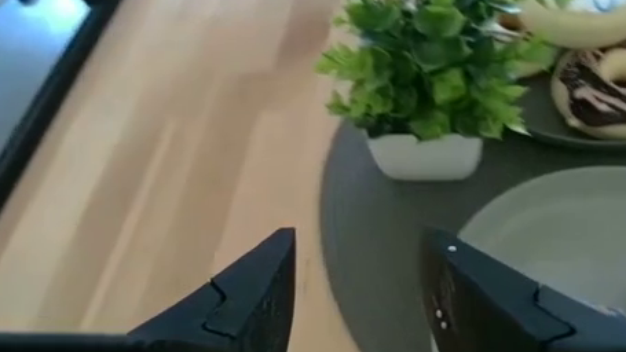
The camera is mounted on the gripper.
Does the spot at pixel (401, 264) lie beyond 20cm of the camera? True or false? true
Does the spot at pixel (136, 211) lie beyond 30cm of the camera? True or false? true
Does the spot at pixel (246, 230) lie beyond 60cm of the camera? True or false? false
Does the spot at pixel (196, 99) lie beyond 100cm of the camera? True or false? false
